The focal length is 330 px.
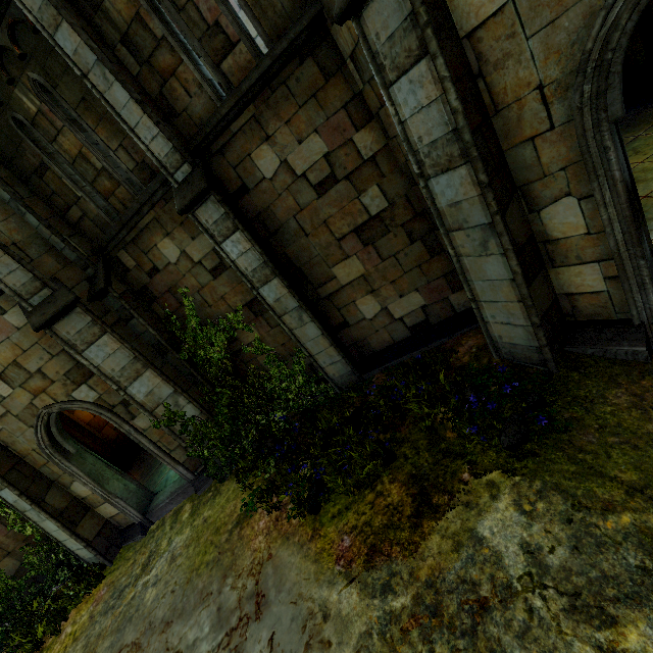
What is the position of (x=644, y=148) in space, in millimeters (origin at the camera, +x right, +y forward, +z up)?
(7324, 7523, 4103)

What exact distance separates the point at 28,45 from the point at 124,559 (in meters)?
11.3

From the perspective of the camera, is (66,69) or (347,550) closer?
(347,550)

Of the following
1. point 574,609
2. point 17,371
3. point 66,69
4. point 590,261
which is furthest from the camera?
point 17,371

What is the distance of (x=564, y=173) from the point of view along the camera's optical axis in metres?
3.78

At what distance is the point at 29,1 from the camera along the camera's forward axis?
16.4 feet

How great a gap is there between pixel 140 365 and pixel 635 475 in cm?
862

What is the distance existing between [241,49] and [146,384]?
22.5 ft

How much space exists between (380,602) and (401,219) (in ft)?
19.0

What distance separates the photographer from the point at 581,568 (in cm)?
310

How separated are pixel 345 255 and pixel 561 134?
3829 mm

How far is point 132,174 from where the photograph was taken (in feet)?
21.8

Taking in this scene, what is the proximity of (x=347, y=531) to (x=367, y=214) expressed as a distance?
17.6 ft

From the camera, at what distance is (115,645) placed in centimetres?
621

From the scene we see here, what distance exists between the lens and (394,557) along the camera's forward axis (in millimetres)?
4195

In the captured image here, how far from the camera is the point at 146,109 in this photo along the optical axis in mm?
5555

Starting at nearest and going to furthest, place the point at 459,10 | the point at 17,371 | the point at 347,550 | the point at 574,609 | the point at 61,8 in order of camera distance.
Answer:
the point at 574,609 < the point at 459,10 < the point at 347,550 < the point at 61,8 < the point at 17,371

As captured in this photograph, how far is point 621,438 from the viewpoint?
3758 millimetres

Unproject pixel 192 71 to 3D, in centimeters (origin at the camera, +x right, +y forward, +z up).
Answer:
(-229, 556, 434)

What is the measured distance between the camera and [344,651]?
3.77 m

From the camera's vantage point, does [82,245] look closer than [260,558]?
No

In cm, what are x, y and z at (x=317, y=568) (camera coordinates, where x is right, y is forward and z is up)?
(-13, 475, -352)

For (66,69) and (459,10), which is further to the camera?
(66,69)
